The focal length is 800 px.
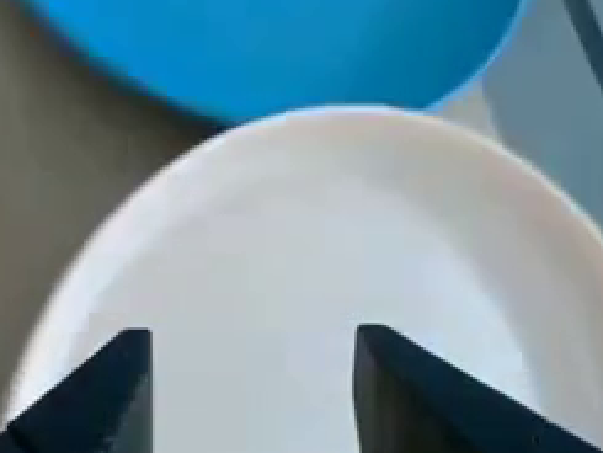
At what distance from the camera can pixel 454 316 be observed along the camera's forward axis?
247mm

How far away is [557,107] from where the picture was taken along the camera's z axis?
1764 millimetres

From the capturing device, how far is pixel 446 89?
10.43 inches

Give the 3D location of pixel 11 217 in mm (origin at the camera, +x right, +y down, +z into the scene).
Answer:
(-134, -4, 353)

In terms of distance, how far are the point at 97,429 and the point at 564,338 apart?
0.215 m

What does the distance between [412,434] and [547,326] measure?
0.610 ft

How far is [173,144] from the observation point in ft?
1.311

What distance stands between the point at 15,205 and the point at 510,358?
0.739 feet

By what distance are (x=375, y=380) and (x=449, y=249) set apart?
15.4 cm

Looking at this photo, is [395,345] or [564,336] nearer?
[395,345]

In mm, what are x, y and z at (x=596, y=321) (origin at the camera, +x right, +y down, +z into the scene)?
(90, 30, 264)

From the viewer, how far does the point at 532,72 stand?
1.754 meters

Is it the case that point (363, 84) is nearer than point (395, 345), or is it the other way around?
point (395, 345)

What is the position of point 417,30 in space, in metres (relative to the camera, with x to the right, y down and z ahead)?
(0.038, -0.067, 0.282)

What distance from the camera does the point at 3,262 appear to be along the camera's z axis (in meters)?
0.346

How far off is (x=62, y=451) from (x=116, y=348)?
2.9 centimetres

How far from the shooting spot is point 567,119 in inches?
69.53

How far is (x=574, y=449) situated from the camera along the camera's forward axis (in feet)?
0.245

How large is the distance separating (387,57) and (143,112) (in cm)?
16.2

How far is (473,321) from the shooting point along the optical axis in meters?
0.250
